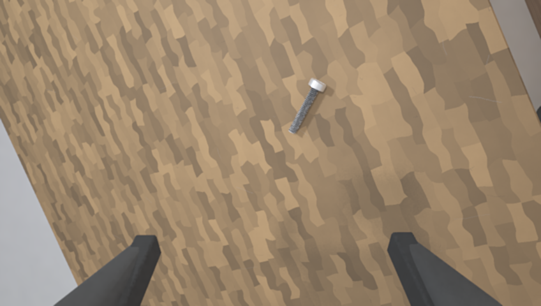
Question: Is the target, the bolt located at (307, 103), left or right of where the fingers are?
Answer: right

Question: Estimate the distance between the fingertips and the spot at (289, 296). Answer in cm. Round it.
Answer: roughly 42 cm

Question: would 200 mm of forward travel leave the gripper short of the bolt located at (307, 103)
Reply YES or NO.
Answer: YES

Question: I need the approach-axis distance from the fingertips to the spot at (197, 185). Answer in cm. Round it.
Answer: roughly 33 cm

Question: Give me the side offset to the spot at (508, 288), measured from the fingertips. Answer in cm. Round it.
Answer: right: 29 cm

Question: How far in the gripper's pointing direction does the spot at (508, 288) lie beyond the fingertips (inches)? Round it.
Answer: roughly 6 in

